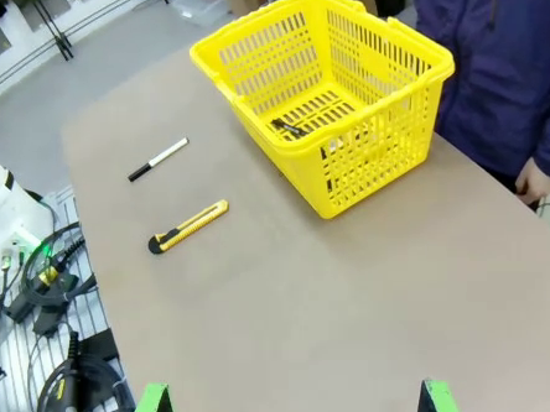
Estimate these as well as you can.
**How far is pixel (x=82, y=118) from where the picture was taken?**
about 106.2 cm

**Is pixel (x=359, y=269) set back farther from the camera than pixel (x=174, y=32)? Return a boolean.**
false

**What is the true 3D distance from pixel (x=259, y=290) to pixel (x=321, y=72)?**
about 43.7 cm

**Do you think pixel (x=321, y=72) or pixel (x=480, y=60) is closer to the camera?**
pixel (x=480, y=60)

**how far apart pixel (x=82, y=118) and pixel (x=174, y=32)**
about 249.1 cm

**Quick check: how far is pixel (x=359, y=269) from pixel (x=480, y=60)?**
about 42.7 cm

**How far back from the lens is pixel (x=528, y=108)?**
about 70.3 cm

